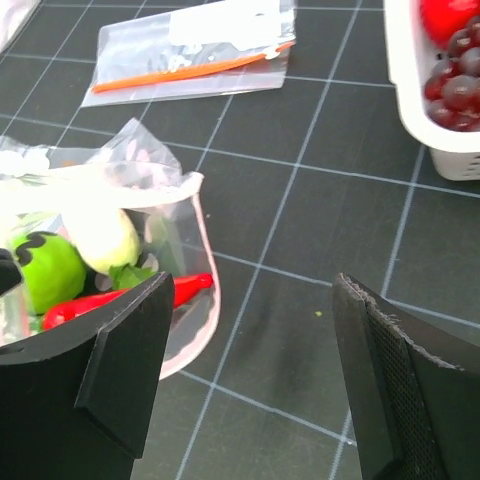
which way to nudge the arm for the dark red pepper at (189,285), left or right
Left.
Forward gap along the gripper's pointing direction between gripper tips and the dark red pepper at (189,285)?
0.059 metres.
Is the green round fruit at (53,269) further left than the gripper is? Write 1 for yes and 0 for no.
1
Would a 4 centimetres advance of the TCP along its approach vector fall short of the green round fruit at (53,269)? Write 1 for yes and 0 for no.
1
